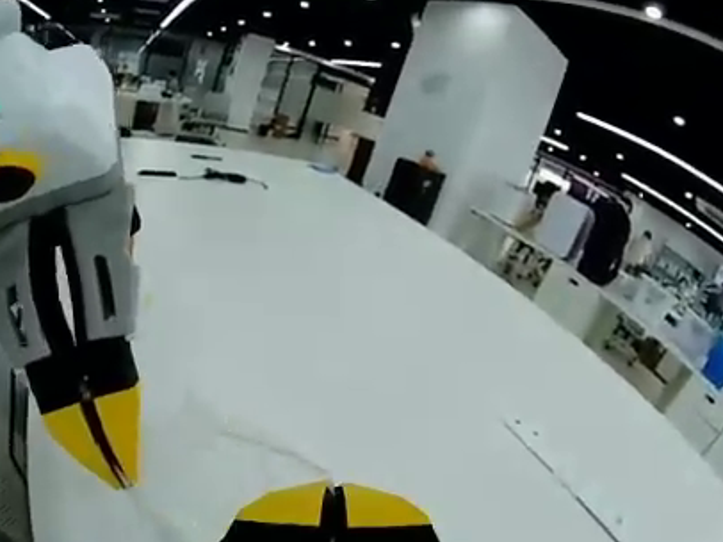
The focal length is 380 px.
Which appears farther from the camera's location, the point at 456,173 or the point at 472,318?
the point at 456,173

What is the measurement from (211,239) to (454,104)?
2459 mm

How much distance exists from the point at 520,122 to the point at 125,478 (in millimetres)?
3231

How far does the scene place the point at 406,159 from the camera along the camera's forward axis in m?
2.916

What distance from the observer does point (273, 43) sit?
562.9cm

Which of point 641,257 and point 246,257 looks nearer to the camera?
point 246,257

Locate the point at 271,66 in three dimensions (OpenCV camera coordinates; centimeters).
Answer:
(-148.9, -362.2, 581.1)

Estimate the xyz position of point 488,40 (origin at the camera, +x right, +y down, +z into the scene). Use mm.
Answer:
(982, -1746, 2345)

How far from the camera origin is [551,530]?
325mm

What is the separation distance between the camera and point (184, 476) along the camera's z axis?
260mm

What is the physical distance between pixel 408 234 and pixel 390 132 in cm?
208.2

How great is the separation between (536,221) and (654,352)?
2358 mm

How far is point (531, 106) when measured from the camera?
8.887ft

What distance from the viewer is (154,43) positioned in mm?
4900

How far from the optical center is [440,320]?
2.387 feet

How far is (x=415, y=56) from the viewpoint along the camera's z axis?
9.305ft

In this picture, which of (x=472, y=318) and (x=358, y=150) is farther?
(x=358, y=150)

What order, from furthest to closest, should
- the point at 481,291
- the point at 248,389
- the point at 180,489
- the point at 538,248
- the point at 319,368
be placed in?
1. the point at 538,248
2. the point at 481,291
3. the point at 319,368
4. the point at 248,389
5. the point at 180,489

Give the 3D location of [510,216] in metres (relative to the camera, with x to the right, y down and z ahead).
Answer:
(1.061, -0.399, 2.533)

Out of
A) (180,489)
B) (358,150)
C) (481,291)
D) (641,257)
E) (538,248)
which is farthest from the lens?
(641,257)

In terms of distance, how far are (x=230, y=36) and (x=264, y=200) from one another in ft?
20.244

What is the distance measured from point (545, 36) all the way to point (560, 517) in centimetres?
334.6

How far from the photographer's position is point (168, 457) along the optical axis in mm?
270
